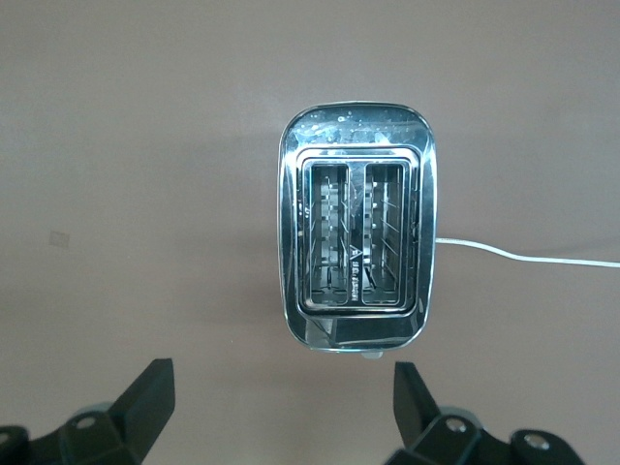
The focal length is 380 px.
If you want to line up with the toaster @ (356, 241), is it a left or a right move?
Right for the toaster @ (356, 241).
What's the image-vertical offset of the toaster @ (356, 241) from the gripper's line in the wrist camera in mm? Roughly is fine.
The toaster @ (356, 241) is 29 mm up.
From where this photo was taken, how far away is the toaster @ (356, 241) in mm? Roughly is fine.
That's 365 mm.
